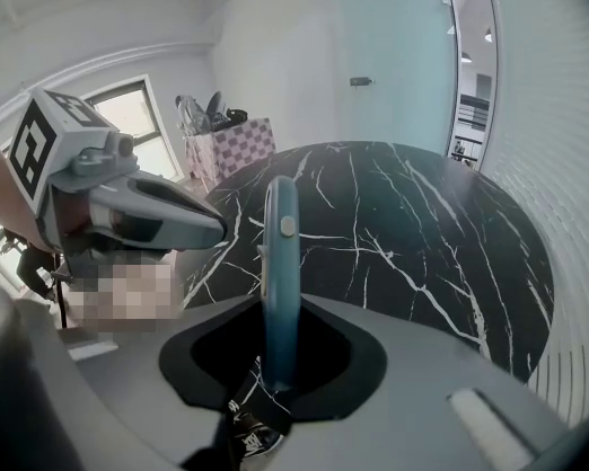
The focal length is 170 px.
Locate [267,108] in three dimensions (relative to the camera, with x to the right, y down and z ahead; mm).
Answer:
(-339, -1710, 1881)

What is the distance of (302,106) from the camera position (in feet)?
5.356

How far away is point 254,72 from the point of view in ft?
5.214

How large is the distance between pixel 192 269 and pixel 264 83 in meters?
2.461

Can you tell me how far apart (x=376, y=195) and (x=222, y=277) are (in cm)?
32.3

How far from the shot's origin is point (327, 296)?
196 millimetres

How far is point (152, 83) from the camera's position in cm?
139.8

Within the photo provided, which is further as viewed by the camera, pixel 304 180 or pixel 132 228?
pixel 304 180

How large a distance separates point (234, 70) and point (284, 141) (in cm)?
139.1

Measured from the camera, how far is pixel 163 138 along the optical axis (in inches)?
81.52

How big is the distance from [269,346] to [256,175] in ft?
1.560

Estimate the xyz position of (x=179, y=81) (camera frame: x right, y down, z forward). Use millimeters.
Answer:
(-1811, -2411, 1664)

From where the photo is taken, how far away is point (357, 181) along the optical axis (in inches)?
14.80

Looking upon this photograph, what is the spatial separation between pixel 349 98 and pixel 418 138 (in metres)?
0.778

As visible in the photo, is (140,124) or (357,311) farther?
(140,124)

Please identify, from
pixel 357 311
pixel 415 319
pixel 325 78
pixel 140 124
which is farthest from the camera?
pixel 140 124

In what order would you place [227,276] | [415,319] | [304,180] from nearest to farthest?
1. [415,319]
2. [227,276]
3. [304,180]

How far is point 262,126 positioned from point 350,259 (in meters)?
1.713

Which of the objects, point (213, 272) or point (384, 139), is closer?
point (213, 272)

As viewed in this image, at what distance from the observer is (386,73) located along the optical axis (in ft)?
3.303

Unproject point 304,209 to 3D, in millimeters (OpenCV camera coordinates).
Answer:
(19, -51, 324)

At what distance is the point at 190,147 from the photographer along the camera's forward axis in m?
1.487

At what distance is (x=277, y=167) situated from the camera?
0.505 metres
